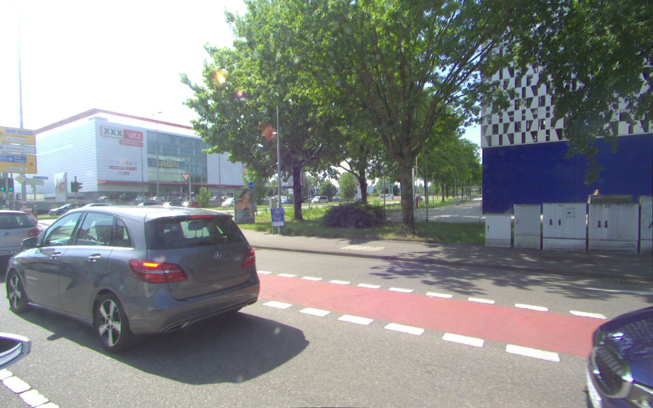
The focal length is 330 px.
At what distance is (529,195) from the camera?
77.2 ft

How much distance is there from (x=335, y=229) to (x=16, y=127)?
21.9 metres

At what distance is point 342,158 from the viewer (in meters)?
27.7

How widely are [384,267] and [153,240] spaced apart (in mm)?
6607

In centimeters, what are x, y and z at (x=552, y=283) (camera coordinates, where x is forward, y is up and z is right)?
(715, -150, 482)

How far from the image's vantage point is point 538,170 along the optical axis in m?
23.2

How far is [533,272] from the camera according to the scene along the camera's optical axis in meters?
8.34

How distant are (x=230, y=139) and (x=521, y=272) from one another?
55.9 feet

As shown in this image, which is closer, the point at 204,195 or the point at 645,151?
the point at 645,151

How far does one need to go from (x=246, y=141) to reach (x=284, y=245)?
39.6 ft

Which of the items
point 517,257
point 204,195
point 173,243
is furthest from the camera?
point 204,195

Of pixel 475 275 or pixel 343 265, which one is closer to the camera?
pixel 475 275

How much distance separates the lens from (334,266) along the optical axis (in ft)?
29.5

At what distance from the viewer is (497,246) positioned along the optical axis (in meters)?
11.5

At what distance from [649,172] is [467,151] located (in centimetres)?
4290

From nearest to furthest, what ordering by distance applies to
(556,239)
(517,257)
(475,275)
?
(475,275) → (517,257) → (556,239)

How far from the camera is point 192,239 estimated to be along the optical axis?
13.0 ft

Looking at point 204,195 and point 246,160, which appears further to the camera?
point 204,195

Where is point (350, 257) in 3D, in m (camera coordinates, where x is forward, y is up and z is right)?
(10.75, -1.47, 0.77)

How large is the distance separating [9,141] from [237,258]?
2613 cm

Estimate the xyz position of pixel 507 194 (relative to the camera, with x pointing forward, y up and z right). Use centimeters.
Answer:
(2426, 108, 1313)

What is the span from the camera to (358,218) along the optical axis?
18.0 metres

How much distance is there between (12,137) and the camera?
70.3 ft
